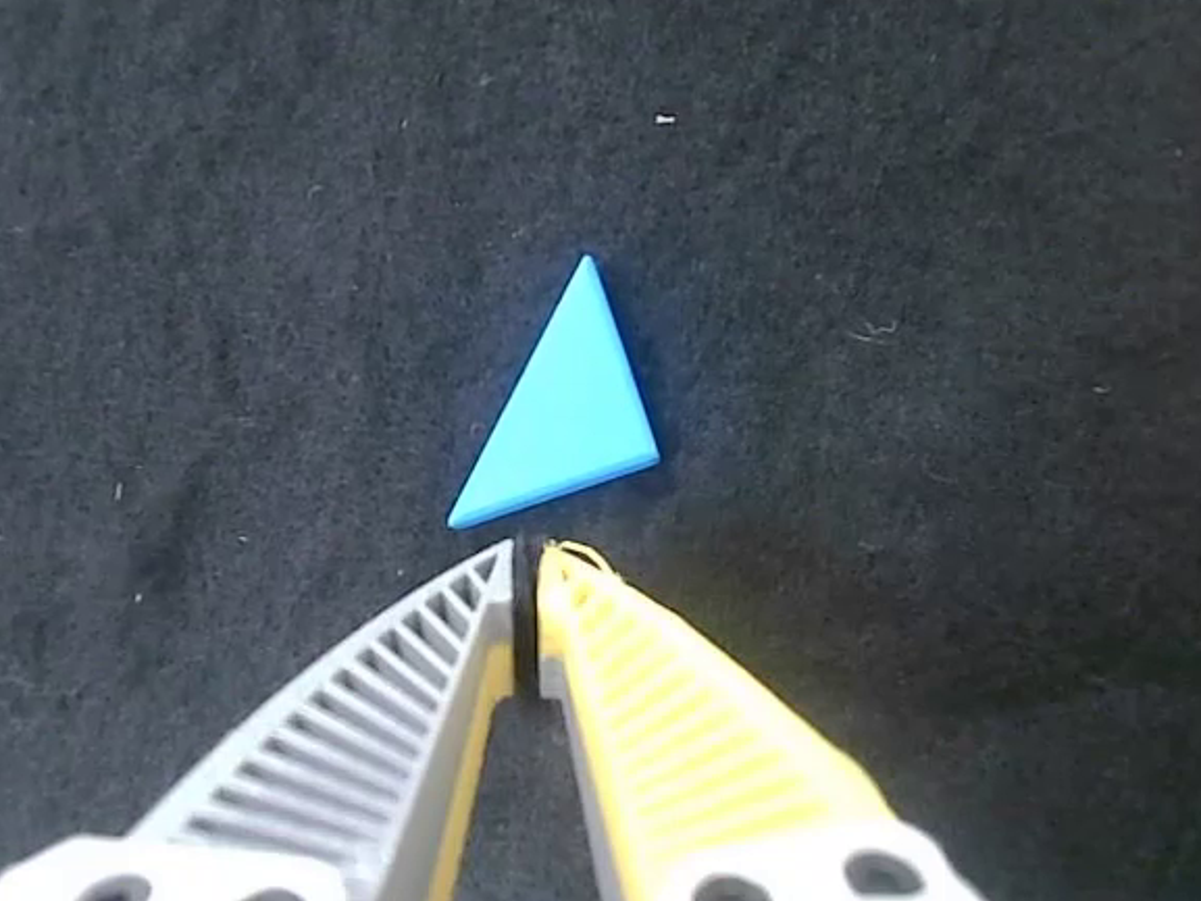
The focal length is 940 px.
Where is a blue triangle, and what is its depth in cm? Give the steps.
Pixel: (558, 402)
Opposite edges: (514, 388), (657, 462)
Size in pixels = sqrt((657 - 514)^2 + (462 - 388)^2) = 161 px
Physical size: about 2.4 cm
Distance = focal length * physical size / size in pixels = 940 * 2.4 / 161 = 14.0 cm
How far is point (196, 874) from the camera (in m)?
0.07
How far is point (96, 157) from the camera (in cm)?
17.4
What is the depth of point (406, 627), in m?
0.11
